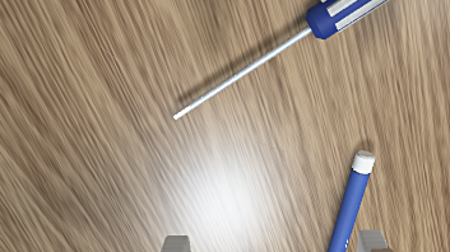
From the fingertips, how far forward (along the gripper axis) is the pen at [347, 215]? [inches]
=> Around 3.1 in forward.
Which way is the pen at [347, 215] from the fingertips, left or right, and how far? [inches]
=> Maybe 1.7 in right.
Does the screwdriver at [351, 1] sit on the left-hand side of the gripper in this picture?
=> No
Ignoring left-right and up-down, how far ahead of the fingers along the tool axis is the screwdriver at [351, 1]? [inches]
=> 2.8 in along the approach axis.
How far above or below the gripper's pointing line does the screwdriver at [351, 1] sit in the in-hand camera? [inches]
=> Nudge it 3.1 in up.
